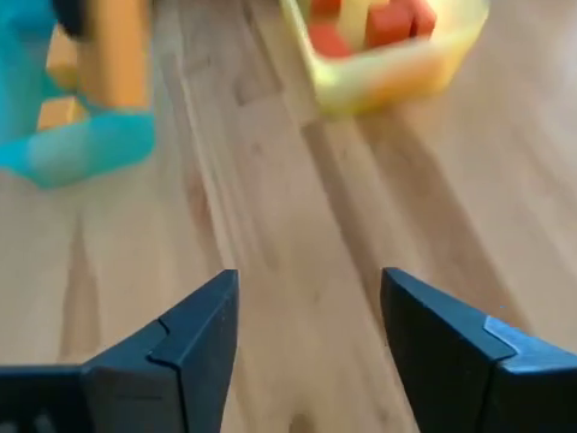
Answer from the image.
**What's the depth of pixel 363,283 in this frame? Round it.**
Somewhere near 26 cm.

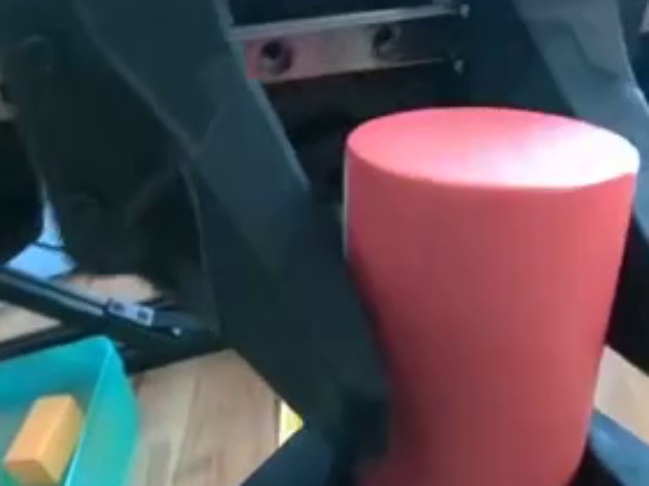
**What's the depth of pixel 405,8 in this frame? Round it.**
Somewhere near 12 cm.

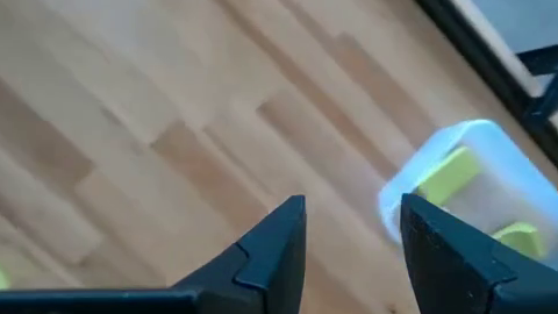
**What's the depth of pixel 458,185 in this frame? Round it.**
Somewhere near 36 cm.

